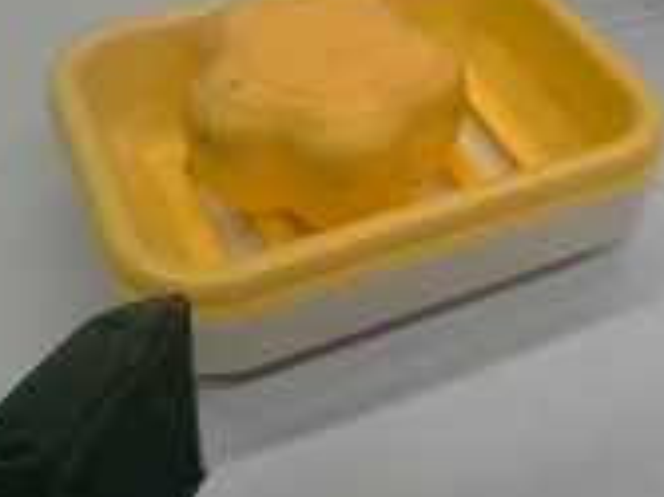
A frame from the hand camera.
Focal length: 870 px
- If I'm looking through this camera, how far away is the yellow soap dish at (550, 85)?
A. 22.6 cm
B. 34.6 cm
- A.
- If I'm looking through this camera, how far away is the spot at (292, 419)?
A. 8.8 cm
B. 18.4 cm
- B.
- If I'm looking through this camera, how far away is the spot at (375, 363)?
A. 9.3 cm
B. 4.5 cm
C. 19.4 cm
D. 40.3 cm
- C.
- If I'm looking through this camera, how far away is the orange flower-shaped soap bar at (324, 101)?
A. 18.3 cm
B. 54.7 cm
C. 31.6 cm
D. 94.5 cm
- A.
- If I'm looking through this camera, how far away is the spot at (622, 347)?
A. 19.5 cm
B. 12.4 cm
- A.
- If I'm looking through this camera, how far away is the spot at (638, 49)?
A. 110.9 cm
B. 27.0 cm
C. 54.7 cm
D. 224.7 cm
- B.
